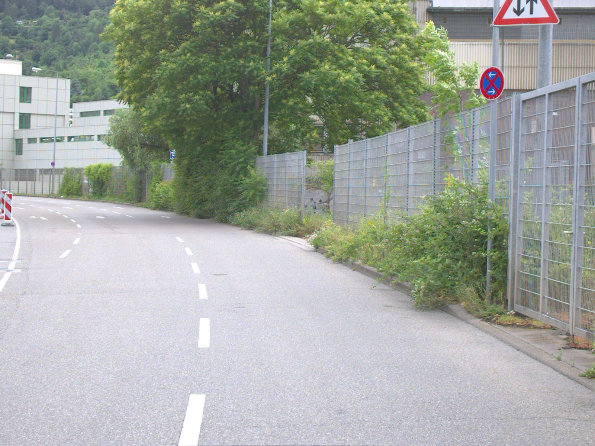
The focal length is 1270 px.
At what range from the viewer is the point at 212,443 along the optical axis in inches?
309

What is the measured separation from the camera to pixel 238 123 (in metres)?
58.7

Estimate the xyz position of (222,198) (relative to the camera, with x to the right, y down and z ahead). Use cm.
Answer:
(-327, -106, 5529)

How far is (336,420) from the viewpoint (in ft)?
28.5

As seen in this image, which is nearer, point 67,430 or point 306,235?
point 67,430

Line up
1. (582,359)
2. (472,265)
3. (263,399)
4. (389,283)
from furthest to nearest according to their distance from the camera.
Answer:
(389,283), (472,265), (582,359), (263,399)

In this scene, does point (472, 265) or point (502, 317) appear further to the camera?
point (472, 265)

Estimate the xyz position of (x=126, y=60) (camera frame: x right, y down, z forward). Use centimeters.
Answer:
(-813, -769, 6045)

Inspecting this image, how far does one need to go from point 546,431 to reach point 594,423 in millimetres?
483

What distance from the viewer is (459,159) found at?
19.2 meters

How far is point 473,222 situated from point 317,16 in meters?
32.0

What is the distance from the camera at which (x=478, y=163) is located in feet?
59.1

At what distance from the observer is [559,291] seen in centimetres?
1383

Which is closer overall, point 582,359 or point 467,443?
point 467,443

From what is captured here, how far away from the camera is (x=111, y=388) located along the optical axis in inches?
394

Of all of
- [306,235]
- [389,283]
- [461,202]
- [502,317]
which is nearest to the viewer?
[502,317]

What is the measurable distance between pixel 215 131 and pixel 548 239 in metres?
41.3

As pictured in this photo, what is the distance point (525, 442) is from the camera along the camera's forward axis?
811 cm

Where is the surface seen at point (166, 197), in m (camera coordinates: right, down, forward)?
(-7.52, -1.49, 73.06)

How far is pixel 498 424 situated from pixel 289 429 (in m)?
1.45

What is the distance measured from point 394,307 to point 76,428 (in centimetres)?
937

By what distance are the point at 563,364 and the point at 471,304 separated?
15.1 ft

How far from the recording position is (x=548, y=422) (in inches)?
346
